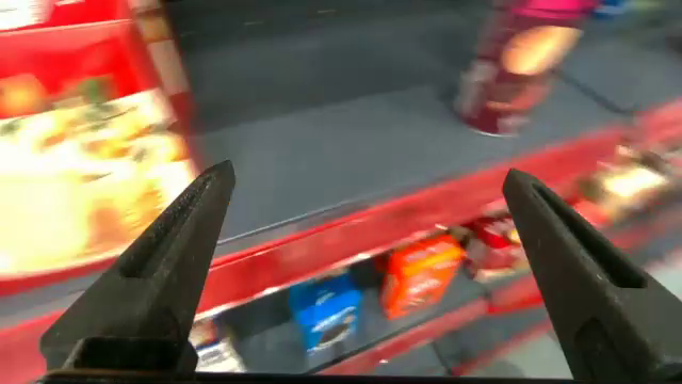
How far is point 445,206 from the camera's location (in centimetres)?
30.0

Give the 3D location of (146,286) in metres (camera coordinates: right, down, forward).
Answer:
(-0.042, 0.020, 0.076)

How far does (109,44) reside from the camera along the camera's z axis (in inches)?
5.01

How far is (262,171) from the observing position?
0.281 meters

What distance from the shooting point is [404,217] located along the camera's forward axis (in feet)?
0.939

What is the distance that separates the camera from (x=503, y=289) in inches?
26.41

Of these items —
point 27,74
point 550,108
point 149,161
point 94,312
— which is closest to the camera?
point 94,312

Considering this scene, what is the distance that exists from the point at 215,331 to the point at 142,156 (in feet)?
1.075

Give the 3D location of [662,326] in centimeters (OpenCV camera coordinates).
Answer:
(6.3, 2.6, 6.8)

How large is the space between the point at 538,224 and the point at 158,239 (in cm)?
10.7

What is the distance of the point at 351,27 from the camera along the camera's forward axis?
17.70 inches

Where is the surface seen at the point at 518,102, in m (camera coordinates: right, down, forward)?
(0.148, -0.077, 0.288)

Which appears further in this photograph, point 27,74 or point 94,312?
point 27,74

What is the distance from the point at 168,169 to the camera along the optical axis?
0.586 ft

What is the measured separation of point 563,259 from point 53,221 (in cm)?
21.8

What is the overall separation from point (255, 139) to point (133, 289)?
0.243 m

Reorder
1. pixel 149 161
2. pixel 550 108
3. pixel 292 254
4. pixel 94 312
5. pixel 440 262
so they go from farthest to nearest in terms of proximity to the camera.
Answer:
pixel 440 262 > pixel 550 108 > pixel 292 254 > pixel 149 161 > pixel 94 312

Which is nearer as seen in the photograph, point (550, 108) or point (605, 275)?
point (605, 275)

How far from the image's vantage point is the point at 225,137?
1.002 ft

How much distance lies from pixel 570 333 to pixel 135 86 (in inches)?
6.80

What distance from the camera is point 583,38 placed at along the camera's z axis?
46.1 centimetres

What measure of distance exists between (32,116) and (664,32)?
0.695 meters

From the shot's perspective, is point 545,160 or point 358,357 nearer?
point 545,160
